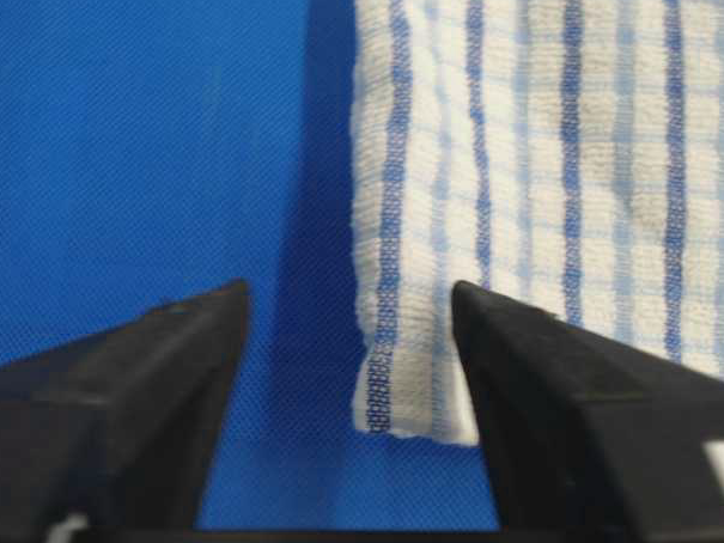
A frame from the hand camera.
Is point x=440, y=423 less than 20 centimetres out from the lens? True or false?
True
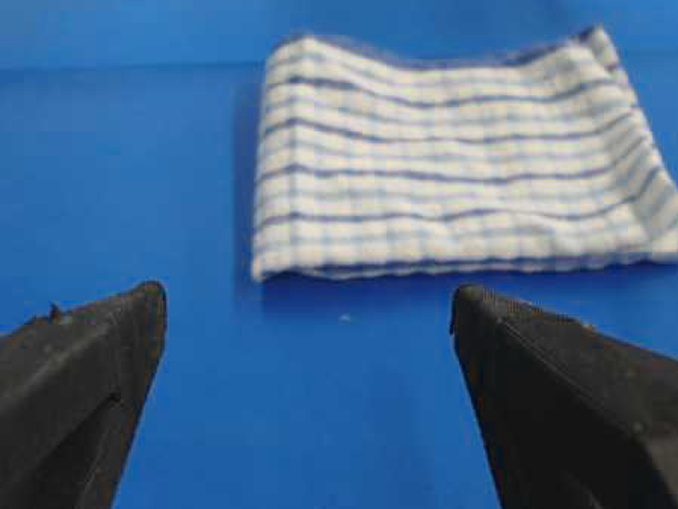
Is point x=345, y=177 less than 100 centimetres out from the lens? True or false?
True
